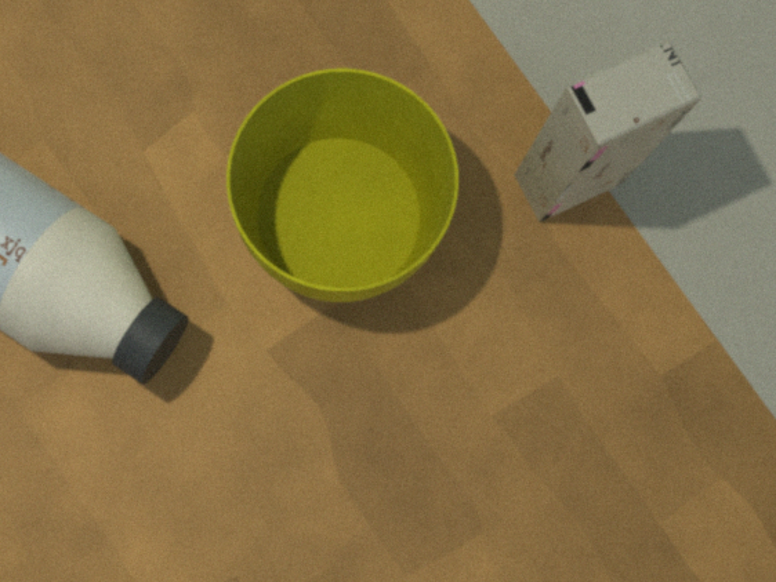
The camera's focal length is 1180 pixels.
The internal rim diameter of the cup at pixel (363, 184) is 7.9 centimeters.
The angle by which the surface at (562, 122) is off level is 90 deg.
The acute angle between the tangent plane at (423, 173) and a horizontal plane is 76 deg.
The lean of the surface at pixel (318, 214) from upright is 90 deg.
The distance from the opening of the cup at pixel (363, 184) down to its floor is 5.3 centimeters.
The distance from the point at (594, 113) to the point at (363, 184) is 11.6 centimeters.
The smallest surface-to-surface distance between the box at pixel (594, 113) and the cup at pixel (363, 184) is 3.2 centimeters.
